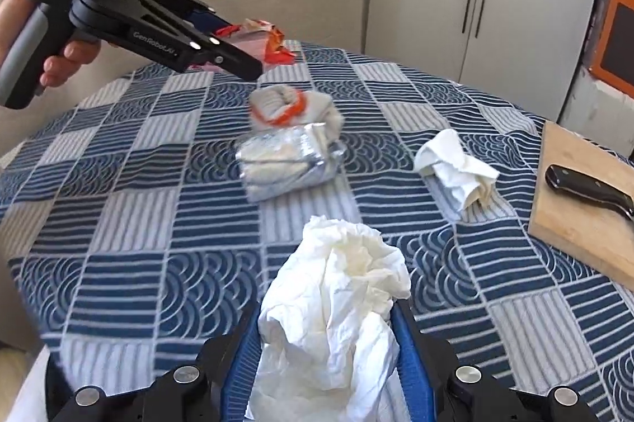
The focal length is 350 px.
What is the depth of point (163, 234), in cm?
25.2
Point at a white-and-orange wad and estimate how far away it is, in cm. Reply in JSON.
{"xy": [285, 106], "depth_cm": 28.8}
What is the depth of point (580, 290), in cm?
22.0
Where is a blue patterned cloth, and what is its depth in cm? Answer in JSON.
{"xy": [162, 243], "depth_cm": 24.6}
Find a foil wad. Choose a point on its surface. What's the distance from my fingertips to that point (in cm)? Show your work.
Where the fingertips would meet: pixel (323, 320), depth ~ 12.9 cm
Foil wad: pixel (288, 167), depth ~ 25.9 cm
Ahead = object depth - fingertip depth = 25.9 - 12.9 = 13.0 cm
Right of the fingertips ~ -2.6 cm
Down from the fingertips ~ -8.0 cm
Total distance = sqrt(ahead**2 + right**2 + down**2) = sqrt(13.0**2 + (-2.6)**2 + (-8.0)**2) = 15.5 cm
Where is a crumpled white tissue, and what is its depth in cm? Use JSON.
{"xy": [330, 332], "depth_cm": 9.9}
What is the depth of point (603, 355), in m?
0.18
